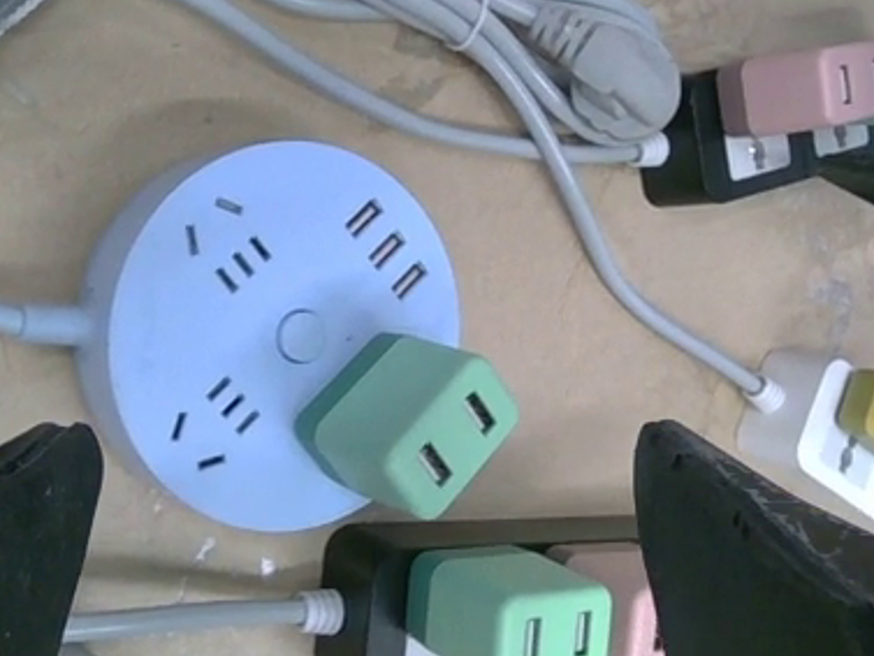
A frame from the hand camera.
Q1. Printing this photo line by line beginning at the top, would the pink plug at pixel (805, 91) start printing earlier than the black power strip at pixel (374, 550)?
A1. Yes.

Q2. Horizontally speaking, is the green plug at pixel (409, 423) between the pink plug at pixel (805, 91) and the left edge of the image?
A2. Yes.

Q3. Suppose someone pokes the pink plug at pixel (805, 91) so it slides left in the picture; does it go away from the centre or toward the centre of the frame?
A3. Toward the centre.

